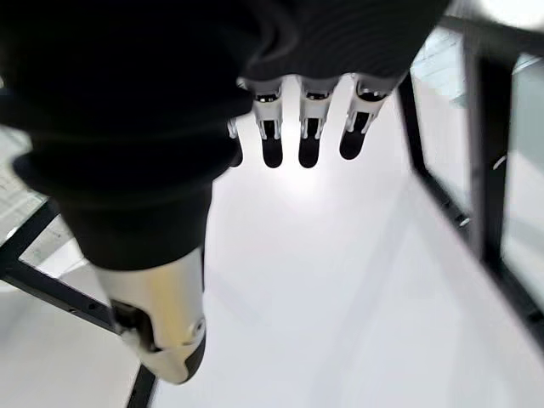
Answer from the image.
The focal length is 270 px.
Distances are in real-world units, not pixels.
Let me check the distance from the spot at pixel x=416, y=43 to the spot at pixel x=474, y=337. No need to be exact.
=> Approximately 376 mm.
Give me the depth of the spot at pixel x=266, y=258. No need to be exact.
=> Approximately 561 mm.
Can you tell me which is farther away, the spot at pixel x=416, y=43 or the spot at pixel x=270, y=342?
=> The spot at pixel x=270, y=342.
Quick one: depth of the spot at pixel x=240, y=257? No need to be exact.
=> Approximately 603 mm.
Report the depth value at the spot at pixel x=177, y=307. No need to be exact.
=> Approximately 61 mm.
